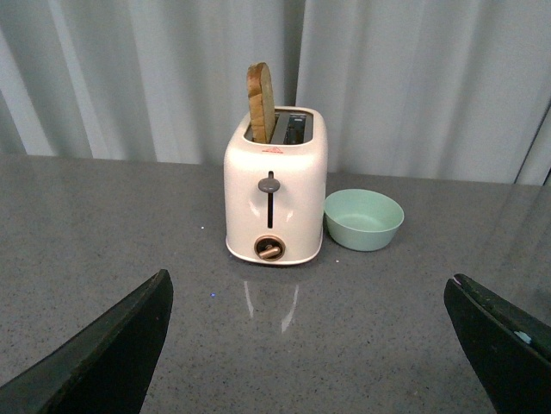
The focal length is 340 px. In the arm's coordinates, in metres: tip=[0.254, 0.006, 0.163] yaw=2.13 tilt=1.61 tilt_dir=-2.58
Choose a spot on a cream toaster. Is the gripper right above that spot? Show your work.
Cream toaster: pixel (274, 180)
Where the gripper would land: below the image
Gap right in the image: about -0.007 m
Gap up in the image: about 0.266 m
Image right, in the arm's axes = (cos(yaw), sin(yaw)) = (cos(2.13), sin(2.13)) = (-0.531, 0.848)
Image up, in the arm's axes = (-sin(yaw), cos(yaw)) = (-0.848, -0.531)
Move = gap right * image right + gap up * image up = -0.007 * (-0.531, 0.848) + 0.266 * (-0.848, -0.531) = (-0.222, -0.147) m
Goal = tip + move = (0.254, 0.006) + (-0.222, -0.147) = (0.032, -0.141) m
Distance to move = sqrt((-0.222)^2 + (-0.147)^2) = 0.266 m
Lined up (within 0.02 m)? 0.266 >= 0.02, so no
